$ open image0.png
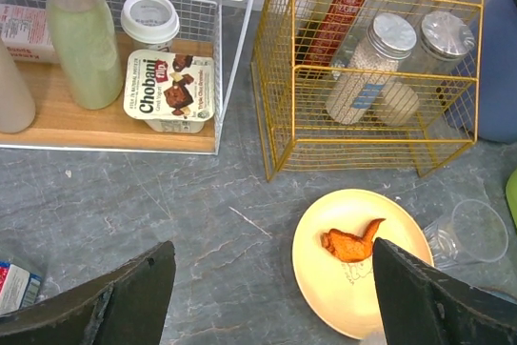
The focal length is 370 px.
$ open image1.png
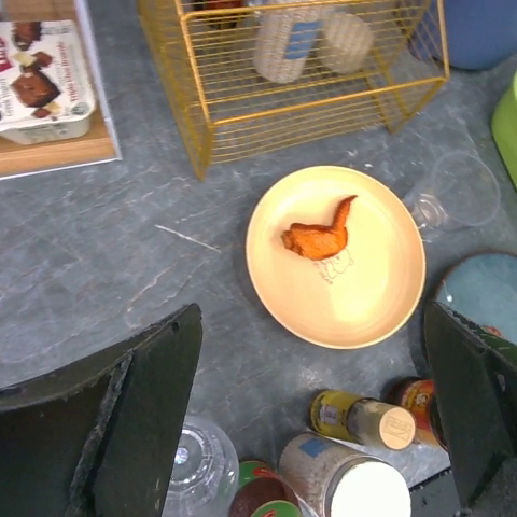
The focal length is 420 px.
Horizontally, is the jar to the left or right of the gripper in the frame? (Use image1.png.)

Right.

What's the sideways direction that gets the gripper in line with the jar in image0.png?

Right.

